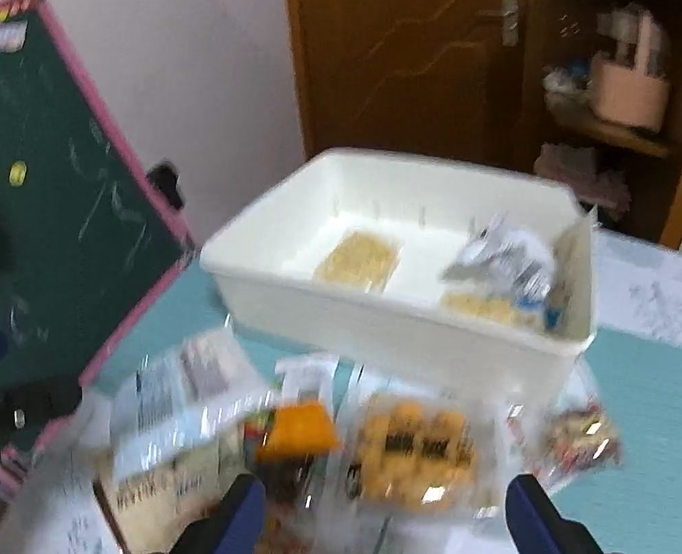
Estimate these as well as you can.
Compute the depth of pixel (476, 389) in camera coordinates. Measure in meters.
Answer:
Approx. 0.28 m
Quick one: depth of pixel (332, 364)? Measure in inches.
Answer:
Approx. 13 in
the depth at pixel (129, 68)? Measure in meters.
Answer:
Approx. 0.85 m
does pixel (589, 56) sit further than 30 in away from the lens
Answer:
Yes
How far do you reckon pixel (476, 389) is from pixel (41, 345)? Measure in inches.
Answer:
Approx. 23 in
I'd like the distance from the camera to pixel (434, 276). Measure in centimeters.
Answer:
Approx. 42 cm
